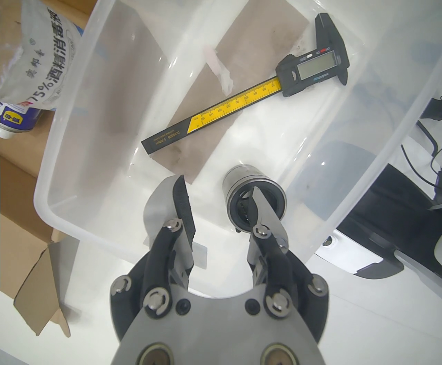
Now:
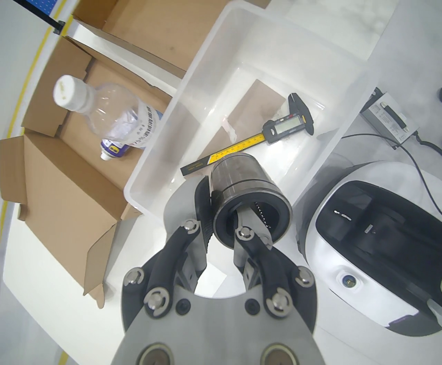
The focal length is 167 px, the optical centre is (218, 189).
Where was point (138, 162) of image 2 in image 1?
[49, 143]
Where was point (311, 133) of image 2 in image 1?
[344, 82]
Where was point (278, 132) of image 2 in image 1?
[302, 77]
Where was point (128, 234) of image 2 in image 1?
[78, 246]
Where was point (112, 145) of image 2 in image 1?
[7, 110]
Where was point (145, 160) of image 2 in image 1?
[63, 138]
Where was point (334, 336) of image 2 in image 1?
hidden
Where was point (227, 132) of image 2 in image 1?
[217, 76]
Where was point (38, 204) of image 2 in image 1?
out of view
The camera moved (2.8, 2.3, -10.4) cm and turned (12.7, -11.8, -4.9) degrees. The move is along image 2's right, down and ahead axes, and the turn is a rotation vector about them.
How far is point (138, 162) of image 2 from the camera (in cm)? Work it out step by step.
Match in image 1: (49, 143)
Lens distortion: too large to triangulate
Depth ~ 22.5 cm
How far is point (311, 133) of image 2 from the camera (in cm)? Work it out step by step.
Match in image 1: (344, 82)
Lens distortion: too large to triangulate
Depth ~ 25.8 cm
